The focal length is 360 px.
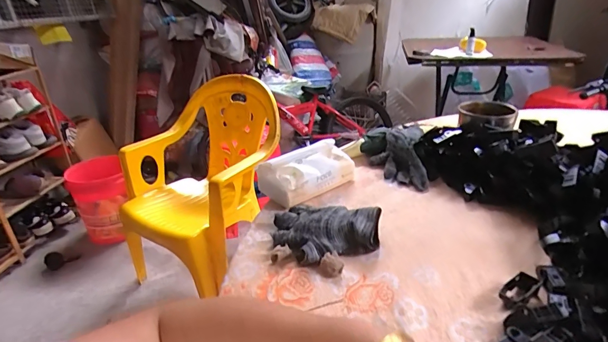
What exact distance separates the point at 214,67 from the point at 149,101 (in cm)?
42.3

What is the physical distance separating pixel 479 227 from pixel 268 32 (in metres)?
2.586

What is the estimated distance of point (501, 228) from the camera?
47.8cm

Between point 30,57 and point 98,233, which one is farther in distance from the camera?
point 98,233

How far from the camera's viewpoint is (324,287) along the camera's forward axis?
405 millimetres

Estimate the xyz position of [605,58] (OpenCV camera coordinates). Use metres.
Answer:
(1.820, -0.678, 2.179)

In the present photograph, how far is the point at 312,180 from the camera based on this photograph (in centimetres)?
56.1

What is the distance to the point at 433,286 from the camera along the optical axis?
0.392 meters

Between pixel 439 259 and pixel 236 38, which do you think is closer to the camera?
pixel 439 259

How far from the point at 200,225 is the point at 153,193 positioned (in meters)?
0.322

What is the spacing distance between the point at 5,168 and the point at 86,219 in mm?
358

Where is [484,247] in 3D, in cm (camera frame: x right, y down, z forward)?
(22.3, 9.5, 44.5)

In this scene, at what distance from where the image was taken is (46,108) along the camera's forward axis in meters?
1.552

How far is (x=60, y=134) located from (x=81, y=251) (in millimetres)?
542

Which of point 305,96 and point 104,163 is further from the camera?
point 305,96

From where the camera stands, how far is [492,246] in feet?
1.469

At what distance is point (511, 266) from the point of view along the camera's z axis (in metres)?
0.414

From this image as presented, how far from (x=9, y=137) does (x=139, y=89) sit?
0.710 meters

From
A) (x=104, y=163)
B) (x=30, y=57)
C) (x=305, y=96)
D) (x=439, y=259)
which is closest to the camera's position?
(x=439, y=259)

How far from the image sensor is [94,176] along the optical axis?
151.7 centimetres

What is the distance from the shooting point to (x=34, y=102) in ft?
4.629

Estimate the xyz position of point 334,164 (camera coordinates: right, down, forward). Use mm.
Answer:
(50, -11, 599)

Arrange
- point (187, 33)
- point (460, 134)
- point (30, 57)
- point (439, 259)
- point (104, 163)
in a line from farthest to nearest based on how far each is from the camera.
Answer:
point (187, 33), point (104, 163), point (30, 57), point (460, 134), point (439, 259)
